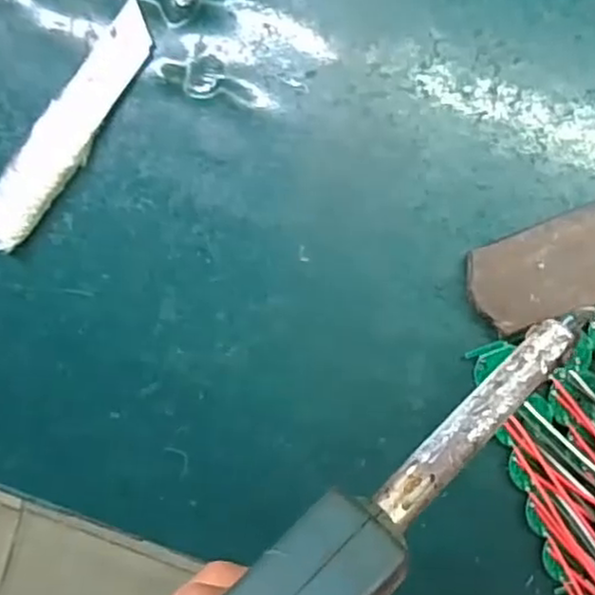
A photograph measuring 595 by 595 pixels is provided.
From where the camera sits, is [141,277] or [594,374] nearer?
[594,374]

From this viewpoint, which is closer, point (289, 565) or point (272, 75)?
point (289, 565)

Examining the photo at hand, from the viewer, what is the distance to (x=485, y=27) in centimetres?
26.3

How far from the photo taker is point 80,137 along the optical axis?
28.9cm

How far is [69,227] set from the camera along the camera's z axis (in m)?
0.30

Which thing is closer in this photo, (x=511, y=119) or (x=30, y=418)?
(x=511, y=119)

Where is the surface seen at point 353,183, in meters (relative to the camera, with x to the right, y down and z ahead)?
(0.023, -0.042, 0.272)

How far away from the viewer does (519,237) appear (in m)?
0.25

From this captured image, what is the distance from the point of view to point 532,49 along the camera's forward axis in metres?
0.26

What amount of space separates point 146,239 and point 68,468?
9.9 centimetres

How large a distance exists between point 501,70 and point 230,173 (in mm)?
109

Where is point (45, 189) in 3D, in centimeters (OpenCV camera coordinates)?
(-9.5, -4.0, 29.0)

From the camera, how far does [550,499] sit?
0.809 feet

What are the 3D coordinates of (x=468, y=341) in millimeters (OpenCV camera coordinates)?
(66, 17, 264)

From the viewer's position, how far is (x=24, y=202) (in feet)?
0.95

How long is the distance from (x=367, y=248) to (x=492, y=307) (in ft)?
0.18

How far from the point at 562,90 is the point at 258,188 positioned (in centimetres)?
11.9

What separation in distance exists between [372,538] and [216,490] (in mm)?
124

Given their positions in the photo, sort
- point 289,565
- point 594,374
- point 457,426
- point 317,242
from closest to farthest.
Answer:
point 289,565 < point 457,426 < point 594,374 < point 317,242

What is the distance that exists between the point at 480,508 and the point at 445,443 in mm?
90

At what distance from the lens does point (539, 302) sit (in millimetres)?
244

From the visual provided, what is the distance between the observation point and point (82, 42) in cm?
29.1

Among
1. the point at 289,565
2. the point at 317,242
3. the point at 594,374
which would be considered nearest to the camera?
the point at 289,565
